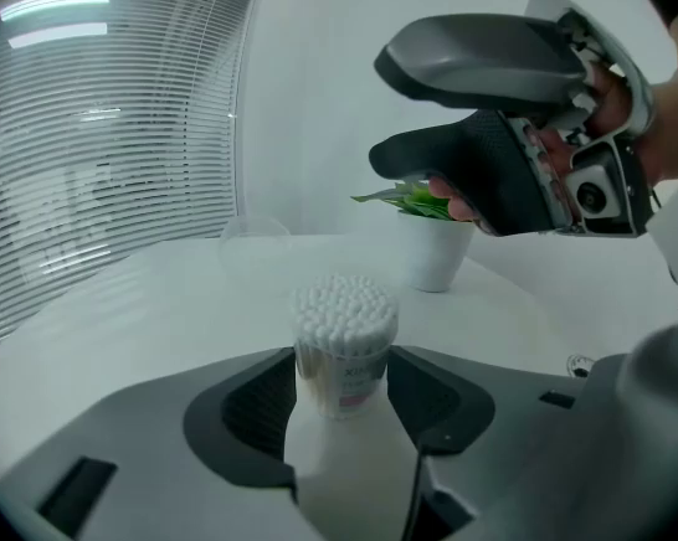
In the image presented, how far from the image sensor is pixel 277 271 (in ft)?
0.982

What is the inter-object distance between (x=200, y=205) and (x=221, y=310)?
1.827 feet

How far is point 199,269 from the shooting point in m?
0.287

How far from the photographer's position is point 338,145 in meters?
0.601

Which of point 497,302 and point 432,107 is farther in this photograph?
point 432,107

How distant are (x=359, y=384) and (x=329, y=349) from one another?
0.108ft

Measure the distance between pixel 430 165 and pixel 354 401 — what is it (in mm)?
145

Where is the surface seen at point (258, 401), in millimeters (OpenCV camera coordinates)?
(-32, 52, 64)

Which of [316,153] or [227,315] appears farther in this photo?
[316,153]

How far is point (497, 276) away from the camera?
268 millimetres

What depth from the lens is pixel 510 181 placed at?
0.081 meters

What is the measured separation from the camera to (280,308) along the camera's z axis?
0.211 meters

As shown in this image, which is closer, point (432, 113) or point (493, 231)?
point (493, 231)

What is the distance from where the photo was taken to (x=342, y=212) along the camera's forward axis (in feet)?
2.289

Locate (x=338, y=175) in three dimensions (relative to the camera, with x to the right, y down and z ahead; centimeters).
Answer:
(-0.5, -35.6, 64.9)

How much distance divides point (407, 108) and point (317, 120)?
383mm

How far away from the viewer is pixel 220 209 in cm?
61.7

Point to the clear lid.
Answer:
[255, 232]

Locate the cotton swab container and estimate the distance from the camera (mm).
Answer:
[344,333], 74 mm
